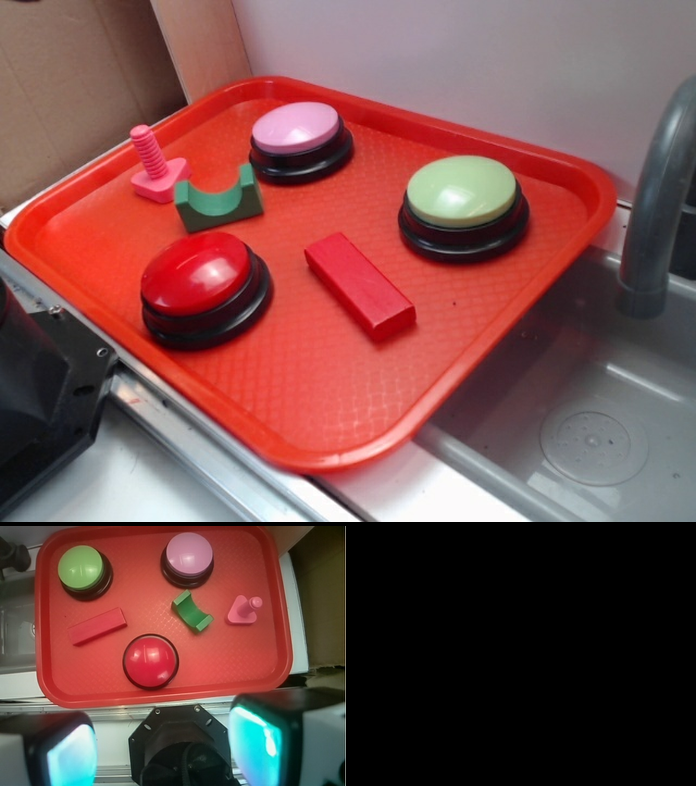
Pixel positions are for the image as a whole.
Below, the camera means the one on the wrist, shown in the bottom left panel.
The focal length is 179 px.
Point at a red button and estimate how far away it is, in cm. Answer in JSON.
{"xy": [151, 660], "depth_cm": 25.0}
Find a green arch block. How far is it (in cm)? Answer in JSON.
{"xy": [192, 610], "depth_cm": 28.1}
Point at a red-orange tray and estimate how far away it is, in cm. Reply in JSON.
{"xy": [238, 666], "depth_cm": 28.9}
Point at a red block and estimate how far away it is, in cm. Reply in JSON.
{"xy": [97, 625], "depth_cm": 27.4}
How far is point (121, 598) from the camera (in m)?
0.29
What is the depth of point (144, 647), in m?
0.25
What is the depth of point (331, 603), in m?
0.25
